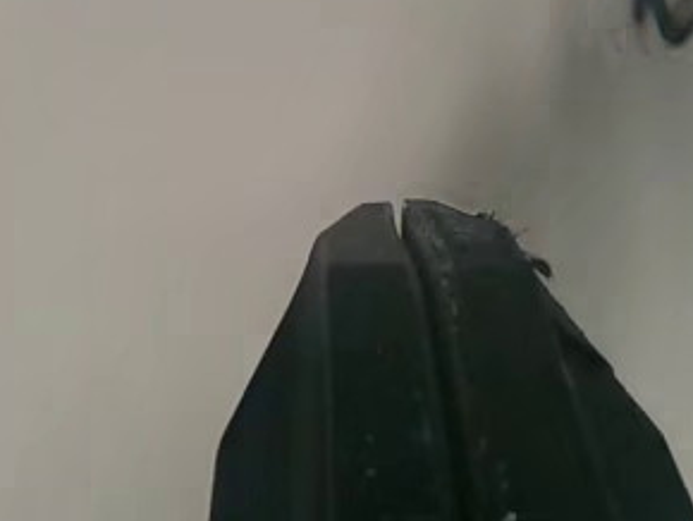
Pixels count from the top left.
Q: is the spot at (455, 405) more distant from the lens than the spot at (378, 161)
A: No.
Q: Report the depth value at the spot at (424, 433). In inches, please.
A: 2.6
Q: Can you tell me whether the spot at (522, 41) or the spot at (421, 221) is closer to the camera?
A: spot at (421, 221)
